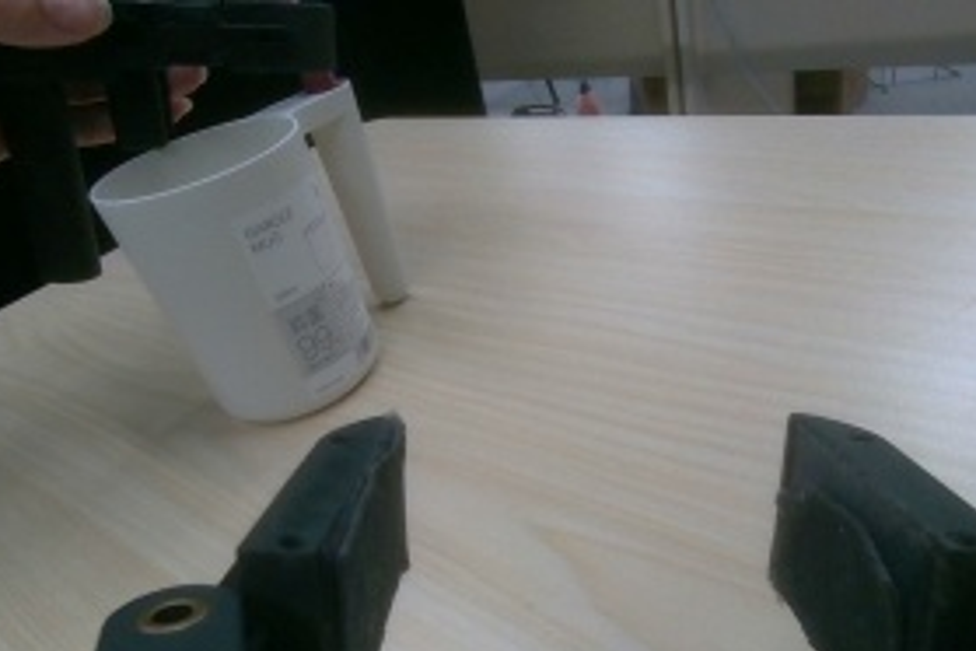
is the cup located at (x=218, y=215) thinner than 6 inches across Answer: Yes.
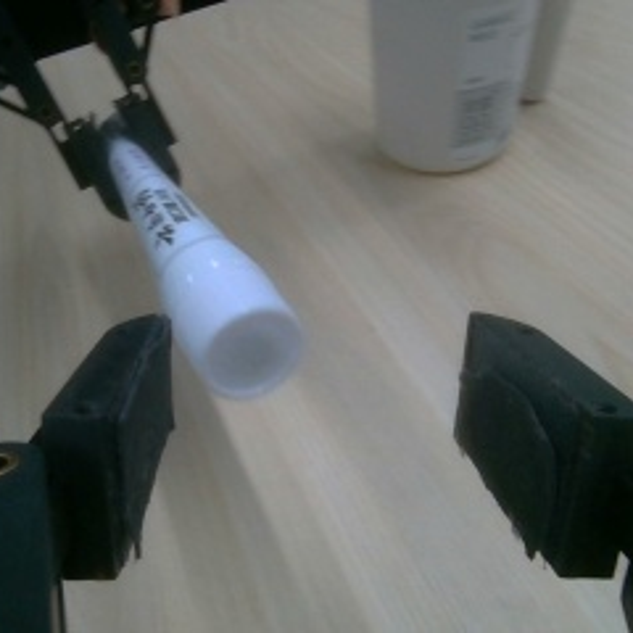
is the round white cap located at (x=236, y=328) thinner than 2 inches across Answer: Yes.
